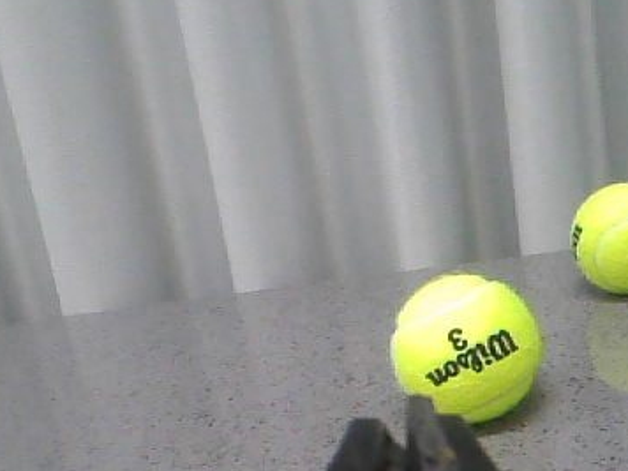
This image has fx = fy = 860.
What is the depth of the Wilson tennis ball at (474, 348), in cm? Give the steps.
Real size ≈ 6.5 cm
Opposite edges: (397, 319), (536, 371)
Apparent size = √((536 − 397)² + (371 − 319)²) = 148 px
Distance from the camera = focal length × real size ÷ apparent size = 860 × 6.5 ÷ 148 = 37.8 cm
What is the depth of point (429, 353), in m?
0.37
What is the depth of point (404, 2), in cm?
62.0
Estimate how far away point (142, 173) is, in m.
0.68
